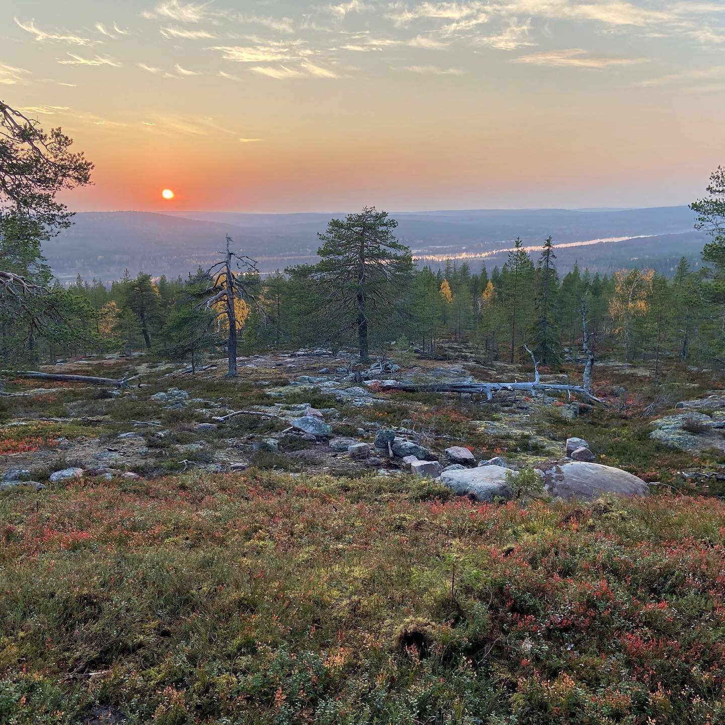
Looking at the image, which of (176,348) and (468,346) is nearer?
(176,348)

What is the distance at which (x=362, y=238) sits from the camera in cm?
2942

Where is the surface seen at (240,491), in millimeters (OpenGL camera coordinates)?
(-2937, -3119, -9984)

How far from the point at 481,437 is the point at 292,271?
19.9 metres

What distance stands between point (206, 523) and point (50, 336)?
29.8 feet

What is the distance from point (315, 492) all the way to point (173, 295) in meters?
62.9

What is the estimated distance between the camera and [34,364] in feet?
116

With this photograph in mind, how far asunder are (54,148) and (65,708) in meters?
14.3

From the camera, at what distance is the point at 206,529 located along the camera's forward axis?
7.68m

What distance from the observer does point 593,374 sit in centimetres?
4103

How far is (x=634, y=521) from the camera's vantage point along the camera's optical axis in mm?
7281

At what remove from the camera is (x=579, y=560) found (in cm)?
584

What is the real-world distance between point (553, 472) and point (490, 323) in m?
42.2

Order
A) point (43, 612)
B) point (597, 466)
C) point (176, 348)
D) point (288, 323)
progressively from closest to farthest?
point (43, 612) → point (597, 466) → point (176, 348) → point (288, 323)

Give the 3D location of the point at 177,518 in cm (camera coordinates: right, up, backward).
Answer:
(-354, -299, -794)

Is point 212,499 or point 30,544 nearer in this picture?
point 30,544

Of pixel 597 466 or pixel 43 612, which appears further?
pixel 597 466

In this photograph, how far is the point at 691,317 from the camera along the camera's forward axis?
4216 cm

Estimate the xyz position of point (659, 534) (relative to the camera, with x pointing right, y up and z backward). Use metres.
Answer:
(4.90, -2.84, -6.81)

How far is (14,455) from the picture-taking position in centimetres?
1232

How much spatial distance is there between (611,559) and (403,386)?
2057cm

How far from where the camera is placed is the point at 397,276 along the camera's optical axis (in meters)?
30.9

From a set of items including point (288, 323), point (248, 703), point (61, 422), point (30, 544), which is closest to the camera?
point (248, 703)
